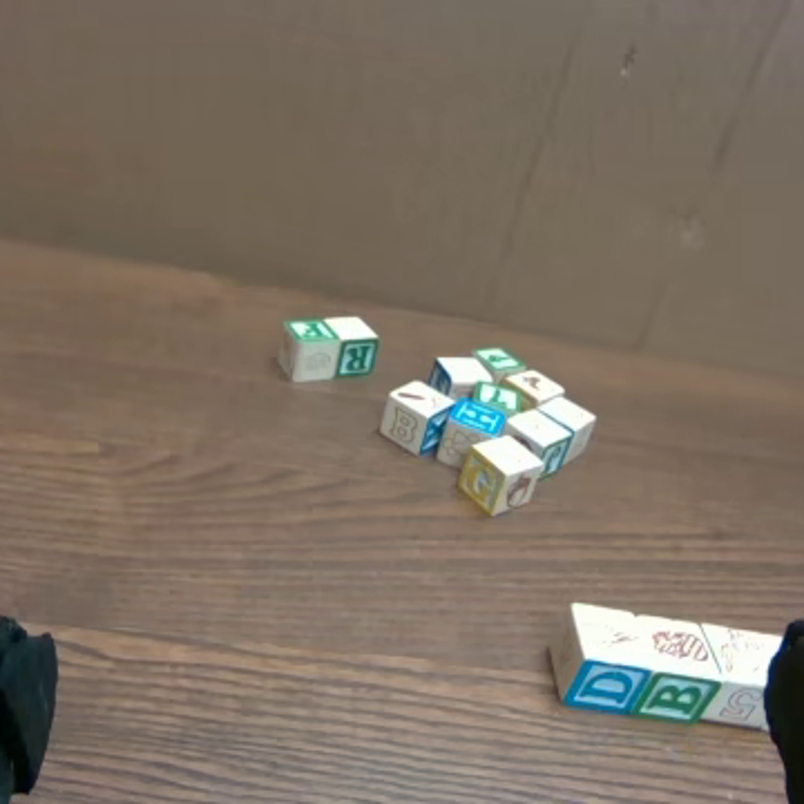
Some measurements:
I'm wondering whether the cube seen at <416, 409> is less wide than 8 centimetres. yes
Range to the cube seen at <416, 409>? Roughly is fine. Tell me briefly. Roughly 43 centimetres.
